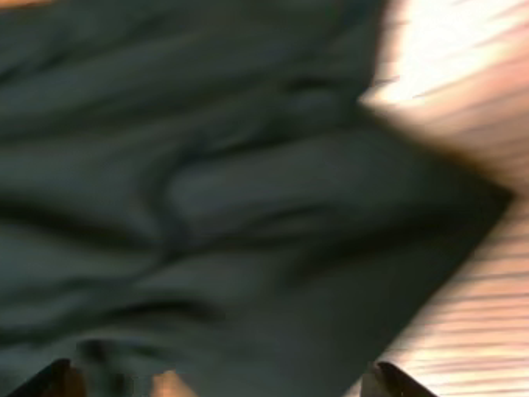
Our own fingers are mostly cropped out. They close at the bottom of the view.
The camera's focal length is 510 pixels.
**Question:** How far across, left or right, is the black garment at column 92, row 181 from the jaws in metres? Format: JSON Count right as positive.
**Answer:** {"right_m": -0.077}

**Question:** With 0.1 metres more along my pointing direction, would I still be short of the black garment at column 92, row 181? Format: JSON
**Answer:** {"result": true}

